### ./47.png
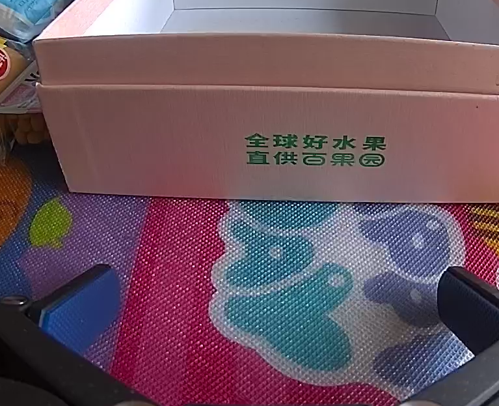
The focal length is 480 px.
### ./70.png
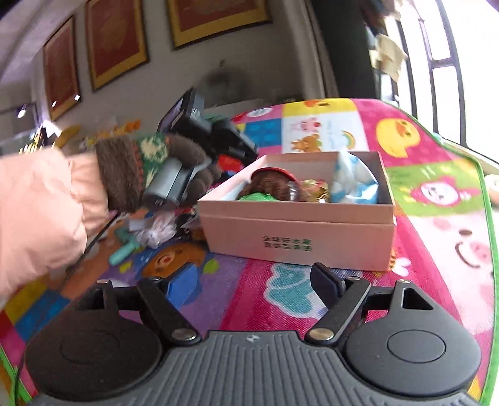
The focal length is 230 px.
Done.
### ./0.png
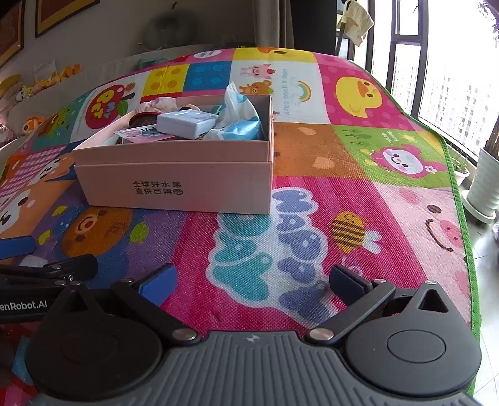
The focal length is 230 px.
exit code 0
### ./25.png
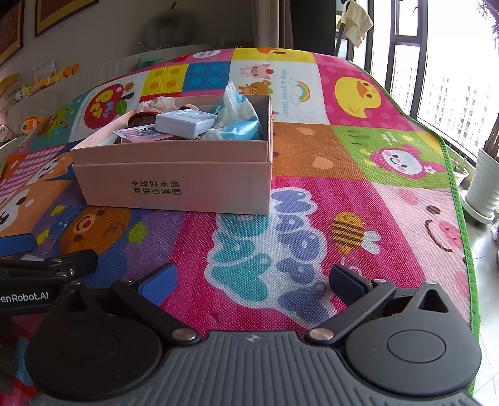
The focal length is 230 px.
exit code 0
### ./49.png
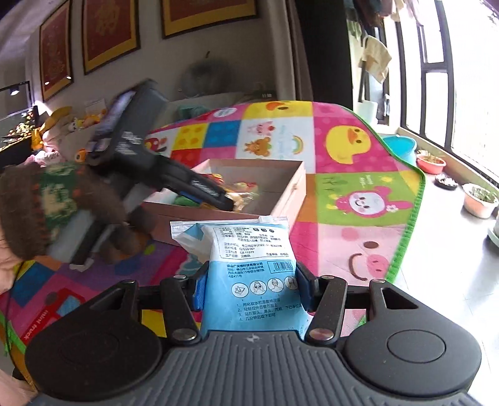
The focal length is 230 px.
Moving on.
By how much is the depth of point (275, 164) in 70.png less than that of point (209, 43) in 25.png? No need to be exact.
638 mm
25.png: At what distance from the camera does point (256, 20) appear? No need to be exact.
664 mm
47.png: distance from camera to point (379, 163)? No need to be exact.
166 mm
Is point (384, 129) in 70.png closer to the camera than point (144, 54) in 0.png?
Yes
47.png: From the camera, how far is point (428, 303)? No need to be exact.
149 mm
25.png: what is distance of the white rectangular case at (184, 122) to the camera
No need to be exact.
202 mm
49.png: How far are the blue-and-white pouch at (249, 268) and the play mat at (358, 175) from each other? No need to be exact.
430 mm
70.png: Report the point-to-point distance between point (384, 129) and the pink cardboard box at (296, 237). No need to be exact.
428 mm
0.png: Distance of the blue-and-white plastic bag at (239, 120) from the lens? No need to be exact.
202 mm
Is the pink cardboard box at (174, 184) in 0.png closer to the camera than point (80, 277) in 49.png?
Yes
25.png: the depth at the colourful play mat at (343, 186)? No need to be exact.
239 mm
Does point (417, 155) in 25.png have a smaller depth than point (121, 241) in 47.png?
No
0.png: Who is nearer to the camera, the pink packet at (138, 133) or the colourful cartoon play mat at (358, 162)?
The pink packet
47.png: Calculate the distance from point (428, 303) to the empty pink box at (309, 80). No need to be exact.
81 mm
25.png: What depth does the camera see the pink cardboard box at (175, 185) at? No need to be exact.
186 mm
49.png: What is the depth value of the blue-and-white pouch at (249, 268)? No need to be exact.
118 mm
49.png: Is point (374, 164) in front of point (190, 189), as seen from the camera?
No
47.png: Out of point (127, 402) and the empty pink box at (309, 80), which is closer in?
Point (127, 402)
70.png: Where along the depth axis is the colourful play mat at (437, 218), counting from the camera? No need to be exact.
238 mm
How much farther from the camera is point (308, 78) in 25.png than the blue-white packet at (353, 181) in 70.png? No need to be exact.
199 mm
